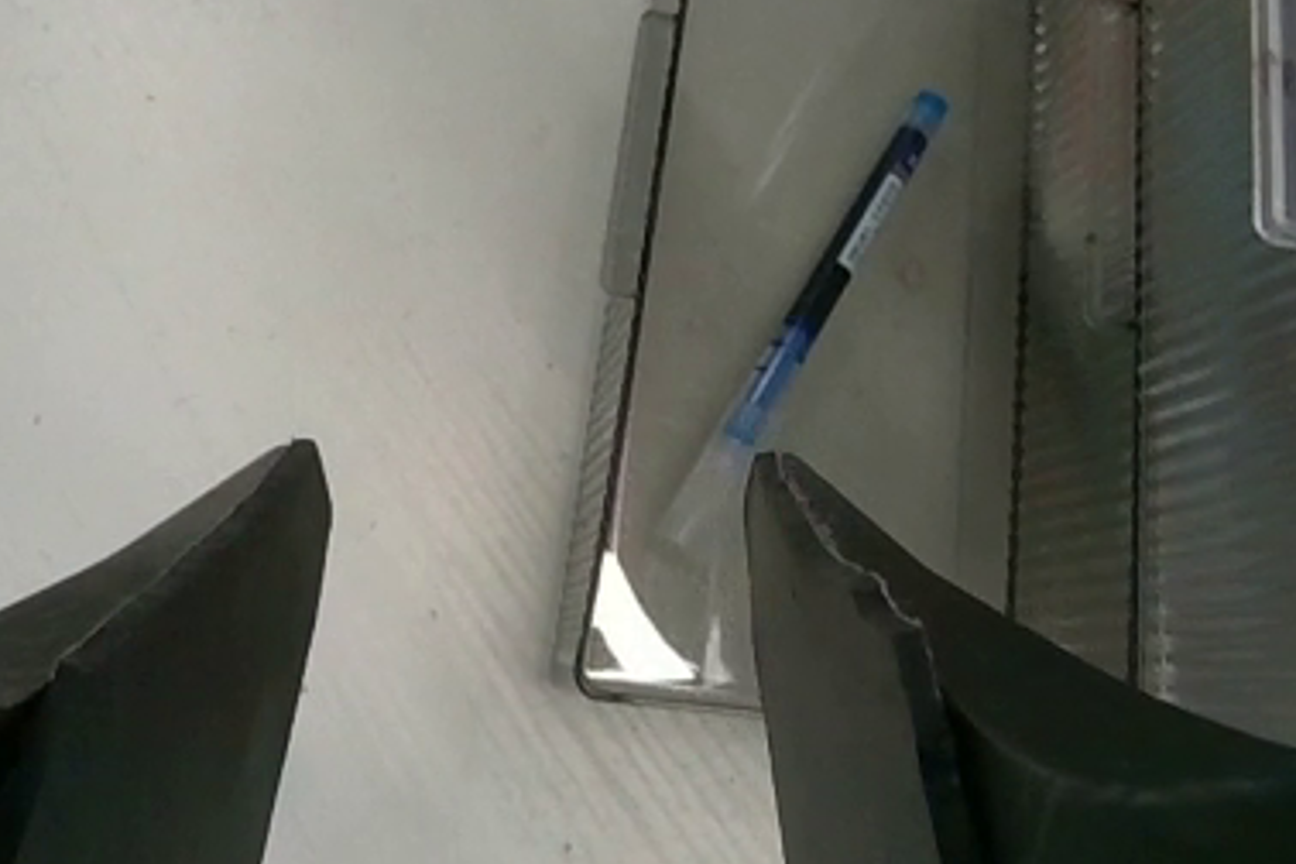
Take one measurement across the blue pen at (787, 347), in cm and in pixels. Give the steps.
Actual size ≈ 14.2 cm
Edges: (682, 542), (926, 93)
Size in the image = √((926 − 682)² + (542 − 93)²) = 511 px
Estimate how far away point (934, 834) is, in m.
0.072
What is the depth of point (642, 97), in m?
0.364
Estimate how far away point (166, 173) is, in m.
0.339
